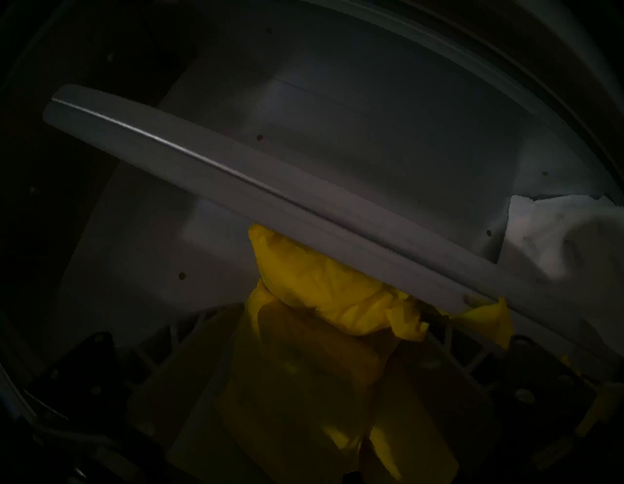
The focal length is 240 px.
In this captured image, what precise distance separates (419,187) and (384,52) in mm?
97

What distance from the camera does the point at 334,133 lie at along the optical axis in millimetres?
179

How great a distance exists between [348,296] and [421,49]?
0.427 feet

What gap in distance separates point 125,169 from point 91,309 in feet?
0.369

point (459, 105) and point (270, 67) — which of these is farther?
point (270, 67)

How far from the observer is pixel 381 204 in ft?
0.570

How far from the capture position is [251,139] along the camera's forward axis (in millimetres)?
174

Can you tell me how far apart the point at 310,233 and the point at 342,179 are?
0.105m

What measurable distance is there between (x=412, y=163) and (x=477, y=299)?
0.129 m

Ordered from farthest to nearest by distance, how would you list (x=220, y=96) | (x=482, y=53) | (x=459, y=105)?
(x=220, y=96)
(x=459, y=105)
(x=482, y=53)

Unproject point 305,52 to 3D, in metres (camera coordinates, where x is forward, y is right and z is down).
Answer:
(0.146, -0.004, -0.130)

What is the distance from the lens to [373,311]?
86 mm

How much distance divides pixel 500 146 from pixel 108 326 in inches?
11.99

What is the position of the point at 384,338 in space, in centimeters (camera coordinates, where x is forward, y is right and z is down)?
(9.0, 2.9, 3.7)

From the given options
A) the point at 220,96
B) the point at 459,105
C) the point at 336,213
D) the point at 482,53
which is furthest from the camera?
the point at 220,96

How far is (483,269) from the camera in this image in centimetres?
8.3

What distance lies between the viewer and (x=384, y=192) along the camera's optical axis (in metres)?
0.175

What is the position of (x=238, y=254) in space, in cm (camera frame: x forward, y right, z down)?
(16.0, -4.9, 0.8)

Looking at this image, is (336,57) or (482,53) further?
(336,57)

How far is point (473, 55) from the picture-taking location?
0.102 meters

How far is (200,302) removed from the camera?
0.154 metres

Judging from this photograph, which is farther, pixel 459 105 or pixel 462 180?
pixel 462 180

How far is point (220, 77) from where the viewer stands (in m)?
0.181
